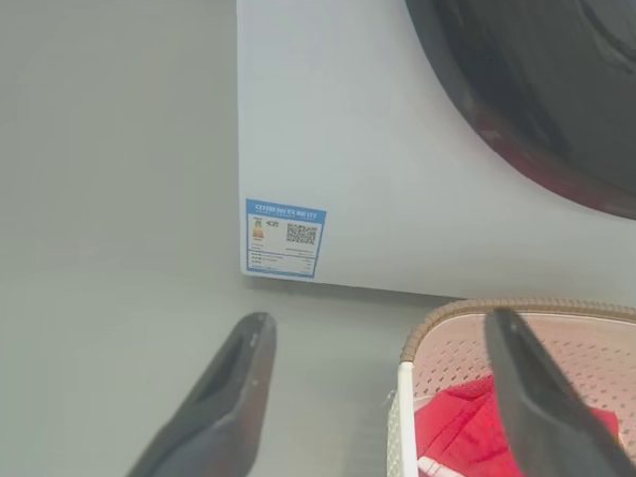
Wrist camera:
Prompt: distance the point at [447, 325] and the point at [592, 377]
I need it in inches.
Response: 7.8in.

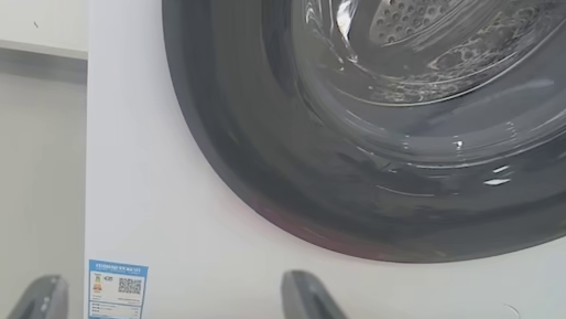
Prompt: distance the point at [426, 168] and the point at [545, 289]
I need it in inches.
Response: 11.1in.

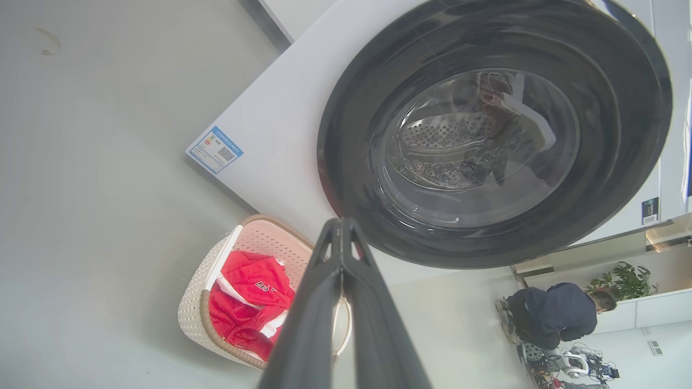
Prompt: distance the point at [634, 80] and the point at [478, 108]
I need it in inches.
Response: 6.9in.

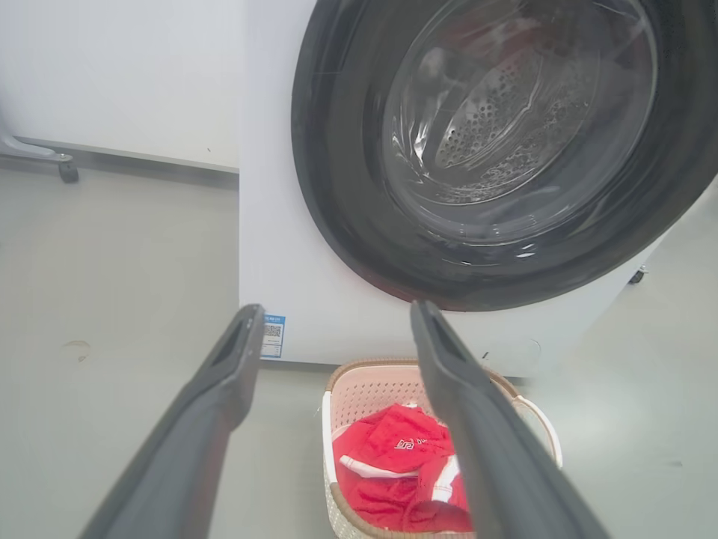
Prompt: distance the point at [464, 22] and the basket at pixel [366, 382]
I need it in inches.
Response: 18.5in.

